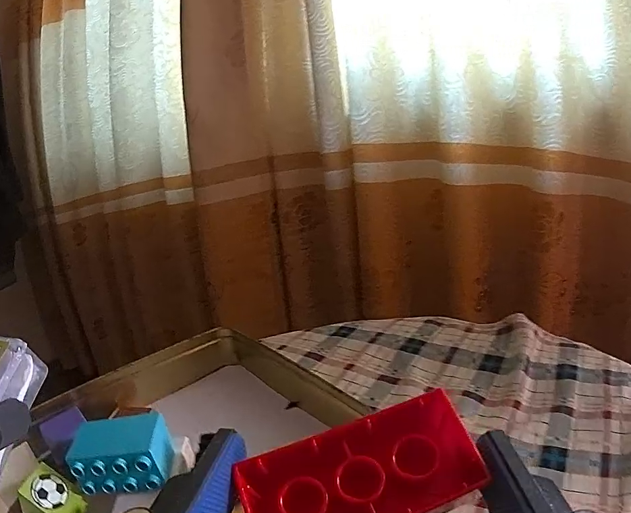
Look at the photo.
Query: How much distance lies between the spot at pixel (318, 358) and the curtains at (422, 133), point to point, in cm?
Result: 43.9cm.
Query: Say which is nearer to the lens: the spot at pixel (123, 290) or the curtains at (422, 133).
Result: The curtains at (422, 133).
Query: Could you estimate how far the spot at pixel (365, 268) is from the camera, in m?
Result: 0.733m.
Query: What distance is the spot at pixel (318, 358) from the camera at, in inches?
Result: 15.7in.
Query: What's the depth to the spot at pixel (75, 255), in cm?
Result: 127.5cm.
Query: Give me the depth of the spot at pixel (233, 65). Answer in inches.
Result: 28.0in.
